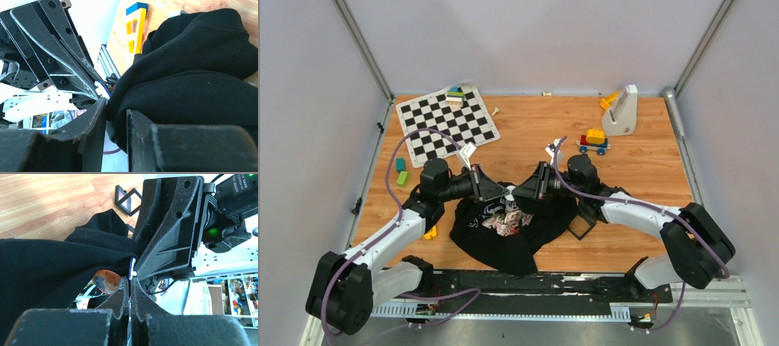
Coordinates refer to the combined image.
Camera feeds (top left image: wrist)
fingertip-to-brooch at (103, 86) lateral offset	left: 1.2 centimeters
the brooch at (103, 86) offset from the gripper tips along pointing direction	1.0 centimeters
